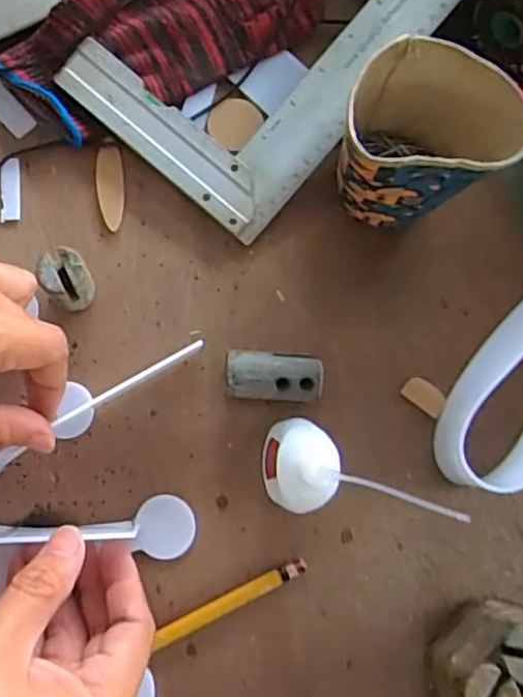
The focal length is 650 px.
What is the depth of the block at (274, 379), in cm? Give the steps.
Opposite edges: (225, 373), (323, 381)
Actual span ≈ 5.3 cm
Apparent span = sqrt((323 - 225)^2 + (381 - 373)^2) = 98 px
Depth = focal length * actual span / apparent span = 650 * 5.3 / 98 = 35.2 cm
